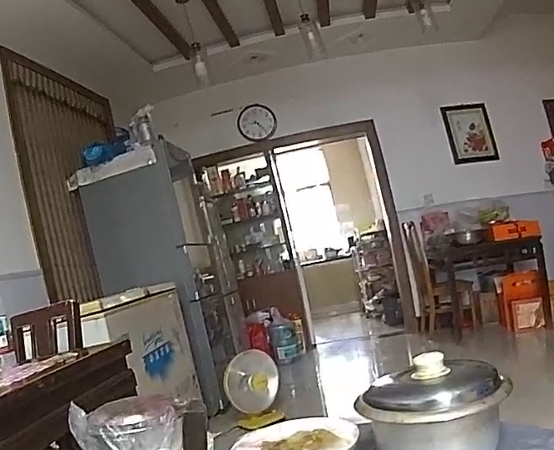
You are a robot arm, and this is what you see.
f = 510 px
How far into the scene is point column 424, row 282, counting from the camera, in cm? 464.5 cm.
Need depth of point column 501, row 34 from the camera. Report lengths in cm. 477.0 cm.
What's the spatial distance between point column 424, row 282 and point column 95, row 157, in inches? 120.7 in.
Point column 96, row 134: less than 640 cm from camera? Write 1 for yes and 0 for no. 1
